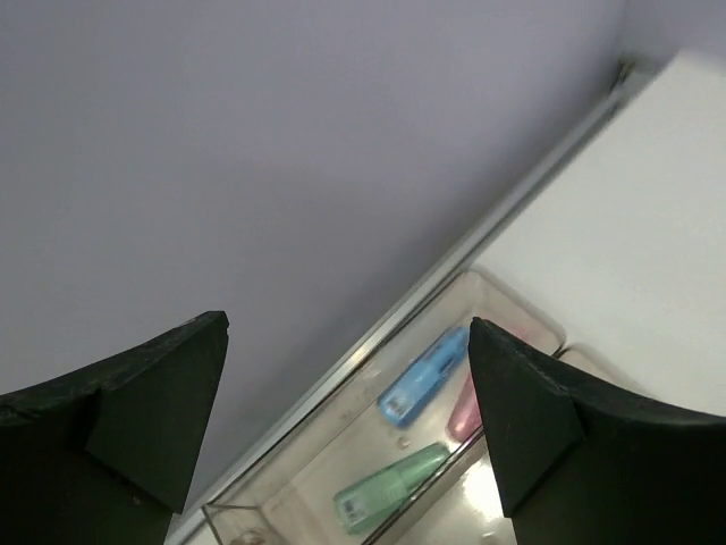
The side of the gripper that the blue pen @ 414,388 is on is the right.
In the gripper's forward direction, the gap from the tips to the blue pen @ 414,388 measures 0.06 m.
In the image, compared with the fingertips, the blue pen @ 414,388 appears lower.
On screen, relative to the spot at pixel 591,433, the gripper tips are higher.
